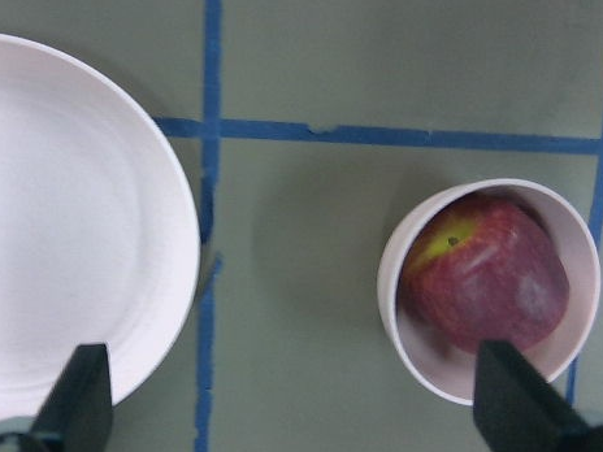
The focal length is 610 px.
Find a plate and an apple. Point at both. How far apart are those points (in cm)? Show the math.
Plate: pixel (9, 225), depth ≈ 30.9 cm
Apple: pixel (484, 274), depth ≈ 31.0 cm
Offset in the image plane ≈ 24.3 cm
Depth offset = 31.0 - 30.9 = 0.1 cm
Total distance = √(offset in the image plane² + depth offset²) = √(24.3² + 0.1²) = 24.3 cm
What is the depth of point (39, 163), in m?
0.306
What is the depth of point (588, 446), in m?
0.103
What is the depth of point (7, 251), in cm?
31.0
